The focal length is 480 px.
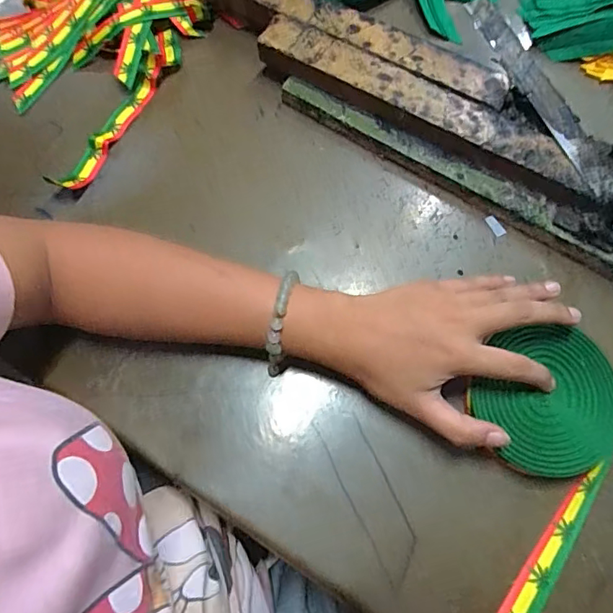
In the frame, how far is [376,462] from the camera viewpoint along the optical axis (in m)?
0.34

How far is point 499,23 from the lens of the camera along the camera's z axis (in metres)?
0.39

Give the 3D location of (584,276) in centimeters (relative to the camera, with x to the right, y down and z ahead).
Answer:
(22.3, -2.4, 37.2)

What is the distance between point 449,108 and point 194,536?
1.217 feet

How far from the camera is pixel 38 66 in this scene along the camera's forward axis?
0.45 m

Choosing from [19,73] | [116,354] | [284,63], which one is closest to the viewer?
[116,354]

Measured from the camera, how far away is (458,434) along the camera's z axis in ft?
0.98

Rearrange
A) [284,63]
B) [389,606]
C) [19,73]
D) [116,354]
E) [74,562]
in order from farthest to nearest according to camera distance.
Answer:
[19,73] > [284,63] > [116,354] > [389,606] > [74,562]

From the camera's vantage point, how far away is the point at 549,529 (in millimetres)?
313

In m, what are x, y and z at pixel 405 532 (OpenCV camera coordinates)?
(0.066, 0.147, 0.321)

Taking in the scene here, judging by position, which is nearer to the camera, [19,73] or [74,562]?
[74,562]

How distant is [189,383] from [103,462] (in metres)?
0.11

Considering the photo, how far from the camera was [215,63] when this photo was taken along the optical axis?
1.494ft

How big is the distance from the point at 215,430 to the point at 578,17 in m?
0.49

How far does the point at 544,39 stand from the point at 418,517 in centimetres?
44.2

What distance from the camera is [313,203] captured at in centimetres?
40.1

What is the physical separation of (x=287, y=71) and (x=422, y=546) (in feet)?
1.26

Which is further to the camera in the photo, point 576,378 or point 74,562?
point 576,378

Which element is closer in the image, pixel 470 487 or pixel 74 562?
pixel 74 562

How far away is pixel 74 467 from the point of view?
0.23 m

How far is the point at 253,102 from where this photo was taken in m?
0.43

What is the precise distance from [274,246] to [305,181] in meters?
0.07

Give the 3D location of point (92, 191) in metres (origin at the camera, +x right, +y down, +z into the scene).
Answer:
(-0.178, -0.098, 0.410)
